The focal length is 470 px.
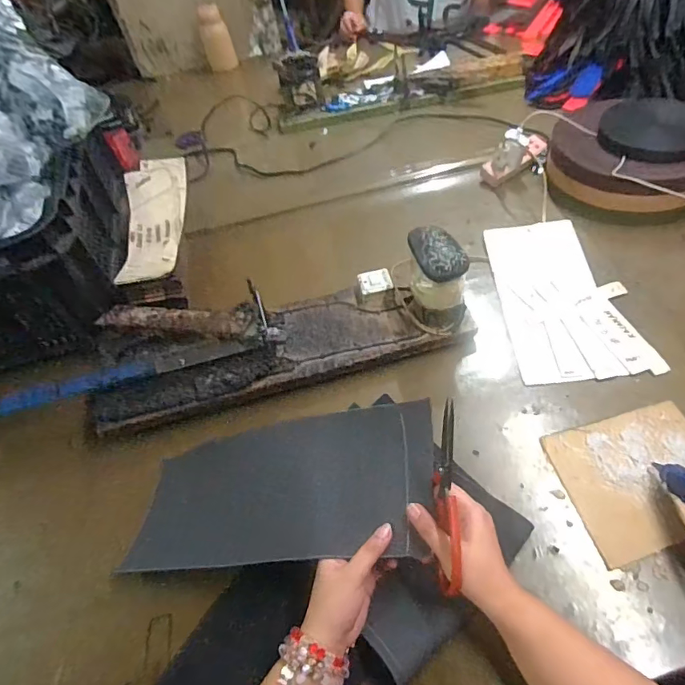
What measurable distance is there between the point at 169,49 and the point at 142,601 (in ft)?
4.624

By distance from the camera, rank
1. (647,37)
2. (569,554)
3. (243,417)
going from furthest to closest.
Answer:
(647,37) > (243,417) > (569,554)

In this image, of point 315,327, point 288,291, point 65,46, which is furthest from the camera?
point 65,46

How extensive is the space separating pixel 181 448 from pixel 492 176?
27.36 inches

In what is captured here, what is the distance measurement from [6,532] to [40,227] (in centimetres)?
36.6

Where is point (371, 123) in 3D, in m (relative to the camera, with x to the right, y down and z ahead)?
(0.076, -0.460, 1.113)

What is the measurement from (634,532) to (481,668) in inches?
8.22

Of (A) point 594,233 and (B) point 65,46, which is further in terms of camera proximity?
(B) point 65,46

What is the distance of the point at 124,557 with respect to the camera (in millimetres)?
526

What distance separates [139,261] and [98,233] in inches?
2.60

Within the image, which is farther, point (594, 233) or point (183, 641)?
point (594, 233)

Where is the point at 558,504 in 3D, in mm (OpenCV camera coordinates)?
(237, 177, 469)

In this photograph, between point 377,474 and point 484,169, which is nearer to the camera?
point 377,474

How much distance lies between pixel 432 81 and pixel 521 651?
1.117 metres

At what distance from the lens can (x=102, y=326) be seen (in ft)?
2.317

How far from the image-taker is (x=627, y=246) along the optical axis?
72.6 centimetres

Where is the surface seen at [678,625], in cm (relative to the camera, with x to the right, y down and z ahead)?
(31.5, 26.3, 36.9)

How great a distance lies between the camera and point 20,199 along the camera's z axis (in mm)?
695

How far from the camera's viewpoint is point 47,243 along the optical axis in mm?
662

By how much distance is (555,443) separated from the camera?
0.518 meters

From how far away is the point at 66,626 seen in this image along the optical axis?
0.489m

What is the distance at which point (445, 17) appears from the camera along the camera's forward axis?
1484 mm

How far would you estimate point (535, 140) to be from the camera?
91.4cm
